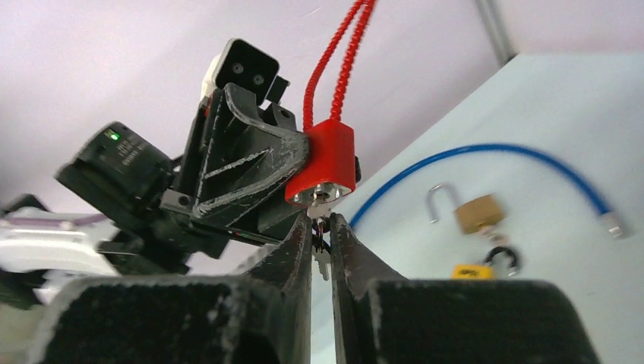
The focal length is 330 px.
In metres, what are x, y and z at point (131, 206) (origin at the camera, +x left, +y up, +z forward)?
(0.145, -0.017, 0.244)

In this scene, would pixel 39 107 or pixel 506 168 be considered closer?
pixel 506 168

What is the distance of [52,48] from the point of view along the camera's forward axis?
1.742 ft

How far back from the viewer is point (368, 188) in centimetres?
68.4

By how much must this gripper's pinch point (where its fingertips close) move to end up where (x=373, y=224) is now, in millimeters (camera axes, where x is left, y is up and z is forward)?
(-89, -57, 444)

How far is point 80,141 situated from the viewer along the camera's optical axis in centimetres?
59.1

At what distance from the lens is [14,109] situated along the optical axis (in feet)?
1.79

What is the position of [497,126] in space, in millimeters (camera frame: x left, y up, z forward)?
(-310, 103, 582)

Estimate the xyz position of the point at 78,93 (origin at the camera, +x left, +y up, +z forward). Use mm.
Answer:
(430, 157, 564)

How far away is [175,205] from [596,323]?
37.3cm

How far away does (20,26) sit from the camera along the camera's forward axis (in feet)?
1.67

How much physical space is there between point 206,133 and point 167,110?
479 mm

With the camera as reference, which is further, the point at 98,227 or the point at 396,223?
the point at 396,223

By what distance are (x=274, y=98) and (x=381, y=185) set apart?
16.78 inches

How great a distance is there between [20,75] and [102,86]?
0.12 metres

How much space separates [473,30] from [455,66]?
85mm

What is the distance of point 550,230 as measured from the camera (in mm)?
388

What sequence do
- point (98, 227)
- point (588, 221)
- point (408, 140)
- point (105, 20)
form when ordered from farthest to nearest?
point (408, 140), point (105, 20), point (588, 221), point (98, 227)

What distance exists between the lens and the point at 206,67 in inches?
23.96

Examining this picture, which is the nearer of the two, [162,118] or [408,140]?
[162,118]

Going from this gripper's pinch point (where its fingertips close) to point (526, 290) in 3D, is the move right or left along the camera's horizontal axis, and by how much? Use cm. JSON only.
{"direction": "right", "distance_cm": 2.2}

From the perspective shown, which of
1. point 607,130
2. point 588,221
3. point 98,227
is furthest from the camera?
point 607,130

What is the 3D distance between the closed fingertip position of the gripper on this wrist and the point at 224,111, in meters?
0.11

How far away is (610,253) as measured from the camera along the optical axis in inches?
13.09

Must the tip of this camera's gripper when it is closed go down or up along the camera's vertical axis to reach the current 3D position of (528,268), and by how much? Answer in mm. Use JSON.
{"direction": "down", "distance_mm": 81}

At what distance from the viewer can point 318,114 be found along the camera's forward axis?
27.71 inches

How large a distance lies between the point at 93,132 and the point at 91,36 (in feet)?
0.54
